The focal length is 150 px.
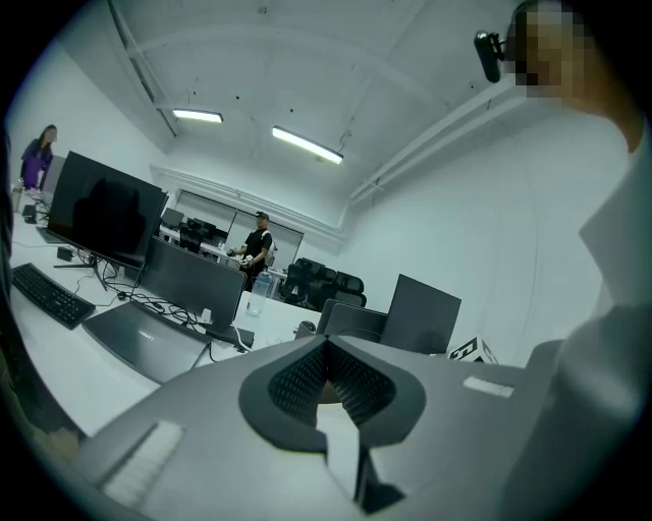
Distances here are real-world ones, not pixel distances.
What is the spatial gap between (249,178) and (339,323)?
3.60m

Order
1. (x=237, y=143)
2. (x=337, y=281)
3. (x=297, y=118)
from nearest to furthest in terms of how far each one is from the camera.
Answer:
(x=337, y=281), (x=297, y=118), (x=237, y=143)

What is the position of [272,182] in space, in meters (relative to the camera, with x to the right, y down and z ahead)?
(-1.178, -1.726, 3.123)

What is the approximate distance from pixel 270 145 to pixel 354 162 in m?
1.84

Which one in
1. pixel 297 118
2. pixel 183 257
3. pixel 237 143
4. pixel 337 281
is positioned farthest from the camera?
pixel 237 143

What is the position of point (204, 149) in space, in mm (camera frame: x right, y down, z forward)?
(-2922, -2682, 2647)

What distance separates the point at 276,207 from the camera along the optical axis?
2.94 metres

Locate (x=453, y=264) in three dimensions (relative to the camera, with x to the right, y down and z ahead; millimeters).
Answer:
(1170, 40, 1162)

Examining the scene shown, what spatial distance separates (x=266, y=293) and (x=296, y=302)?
2079mm

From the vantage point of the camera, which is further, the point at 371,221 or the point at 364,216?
the point at 364,216

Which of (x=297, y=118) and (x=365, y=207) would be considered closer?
(x=297, y=118)

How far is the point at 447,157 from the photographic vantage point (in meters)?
1.45

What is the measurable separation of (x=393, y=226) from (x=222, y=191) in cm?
354.6

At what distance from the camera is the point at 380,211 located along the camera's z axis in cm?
267.7

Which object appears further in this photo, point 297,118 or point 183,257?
point 297,118

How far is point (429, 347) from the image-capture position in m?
0.69

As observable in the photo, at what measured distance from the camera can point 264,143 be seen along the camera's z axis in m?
2.77

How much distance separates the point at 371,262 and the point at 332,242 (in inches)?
58.99

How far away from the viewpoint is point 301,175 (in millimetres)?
3243

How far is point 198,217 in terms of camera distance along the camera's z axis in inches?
121.50

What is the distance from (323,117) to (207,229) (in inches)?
121.78

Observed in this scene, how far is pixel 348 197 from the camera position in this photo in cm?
342.0

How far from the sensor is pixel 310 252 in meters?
3.65
